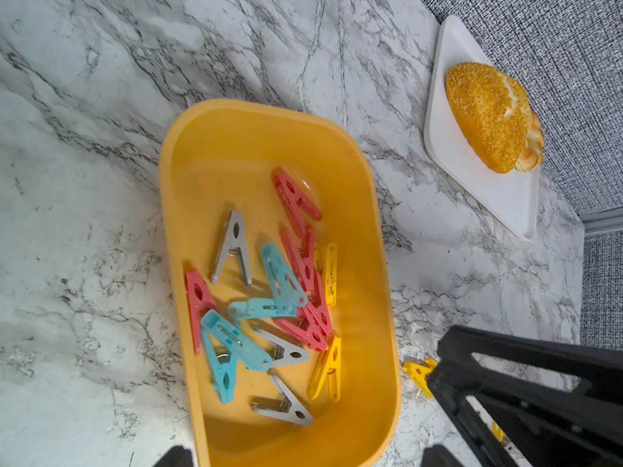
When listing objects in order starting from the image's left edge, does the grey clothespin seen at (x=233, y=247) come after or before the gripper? Before
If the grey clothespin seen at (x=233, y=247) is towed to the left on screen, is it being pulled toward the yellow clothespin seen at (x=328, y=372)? No
